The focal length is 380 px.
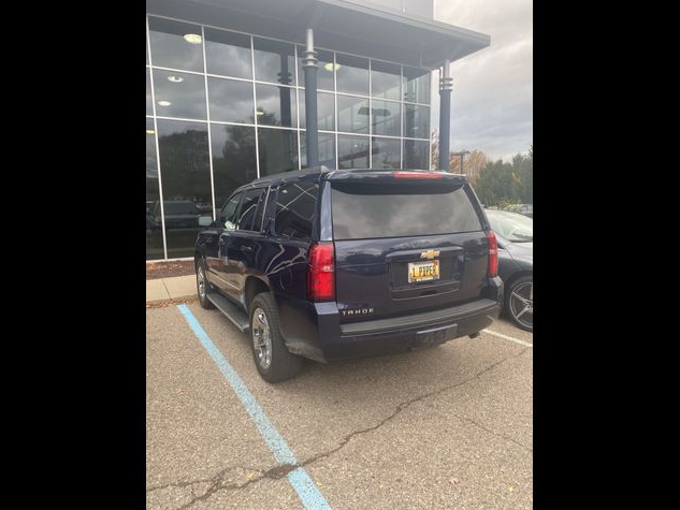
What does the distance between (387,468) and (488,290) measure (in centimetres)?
180

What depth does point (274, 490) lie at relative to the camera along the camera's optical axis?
7.19 feet

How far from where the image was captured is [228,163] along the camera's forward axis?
11.0 m

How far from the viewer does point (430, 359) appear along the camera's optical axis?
156 inches

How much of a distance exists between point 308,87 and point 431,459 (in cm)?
1004

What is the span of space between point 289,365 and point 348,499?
1419 millimetres

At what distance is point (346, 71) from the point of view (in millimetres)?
12689

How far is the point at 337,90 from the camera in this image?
1259 cm

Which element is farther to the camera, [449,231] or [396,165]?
[396,165]

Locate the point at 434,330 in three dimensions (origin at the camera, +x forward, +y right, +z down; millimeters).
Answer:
(2932, 731, 582)

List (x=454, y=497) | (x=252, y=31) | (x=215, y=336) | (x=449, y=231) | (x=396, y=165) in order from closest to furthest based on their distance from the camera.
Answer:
(x=454, y=497), (x=449, y=231), (x=215, y=336), (x=252, y=31), (x=396, y=165)

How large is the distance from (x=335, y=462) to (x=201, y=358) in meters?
2.31

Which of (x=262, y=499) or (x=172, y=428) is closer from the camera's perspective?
(x=262, y=499)

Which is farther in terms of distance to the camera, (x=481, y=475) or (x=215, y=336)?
(x=215, y=336)

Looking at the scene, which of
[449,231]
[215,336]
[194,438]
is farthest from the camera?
[215,336]

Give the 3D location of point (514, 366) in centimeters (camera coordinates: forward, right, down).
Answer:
(378, 174, 111)

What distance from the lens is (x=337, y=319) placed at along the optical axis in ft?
8.92

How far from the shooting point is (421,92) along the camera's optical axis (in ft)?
46.4

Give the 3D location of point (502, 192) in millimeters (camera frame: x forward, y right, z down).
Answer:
(28352, 12125, -4659)

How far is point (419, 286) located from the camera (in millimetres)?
2969

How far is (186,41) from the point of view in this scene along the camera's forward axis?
10369 millimetres

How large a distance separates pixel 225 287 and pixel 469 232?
3038 millimetres

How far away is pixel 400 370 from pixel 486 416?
947 mm
